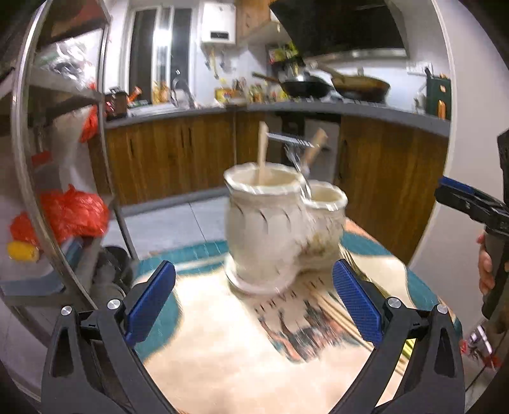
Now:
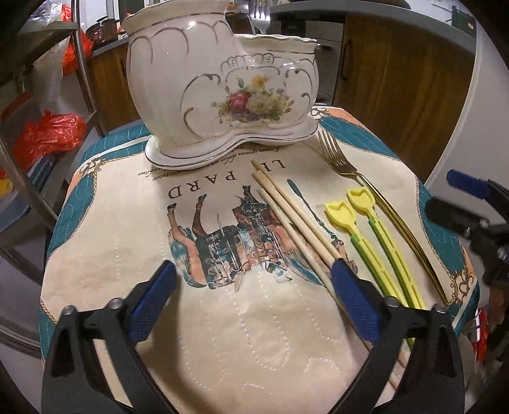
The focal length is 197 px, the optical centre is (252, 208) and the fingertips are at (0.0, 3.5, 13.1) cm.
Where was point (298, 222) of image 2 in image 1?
[341, 318]
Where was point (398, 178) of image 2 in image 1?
[392, 273]
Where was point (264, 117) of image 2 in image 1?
[315, 256]
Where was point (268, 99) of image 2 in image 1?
[319, 246]
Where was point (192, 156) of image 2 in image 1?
[271, 284]
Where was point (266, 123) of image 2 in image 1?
[315, 258]
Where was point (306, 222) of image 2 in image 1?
[345, 317]
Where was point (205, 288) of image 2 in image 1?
[302, 362]
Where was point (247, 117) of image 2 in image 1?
[306, 257]
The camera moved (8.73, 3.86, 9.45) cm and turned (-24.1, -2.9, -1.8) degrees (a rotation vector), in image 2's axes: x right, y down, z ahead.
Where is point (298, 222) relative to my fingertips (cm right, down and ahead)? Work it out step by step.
In image 1: (341, 318)
Lens distortion: too large to triangulate
Depth: about 14.2 cm
Right of the camera = (x - centre x) * depth / focal length = (298 - 252) * 14.2 / 197 = 3.3 cm
Down from the camera = (y - centre y) * depth / focal length = (222 - 208) * 14.2 / 197 = 1.0 cm
Offset = (right, down, depth) - fingertips = (3.3, 1.0, 14.2) - (0.0, 3.5, 13.1) = (3.3, -2.5, 1.1) cm
Between the fingers? no
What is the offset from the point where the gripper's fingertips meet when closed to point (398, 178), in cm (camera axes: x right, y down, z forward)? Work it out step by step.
In image 1: (392, 273)
Lens distortion: too large to triangulate
Depth: about 17.6 cm
Right of the camera: about 16.7 cm
Down from the camera: about -3.5 cm
Offset = (right, down, depth) - fingertips = (16.7, -3.5, 17.6) - (0.0, 3.5, 13.1) = (16.7, -7.0, 4.5) cm
Between the fingers? no
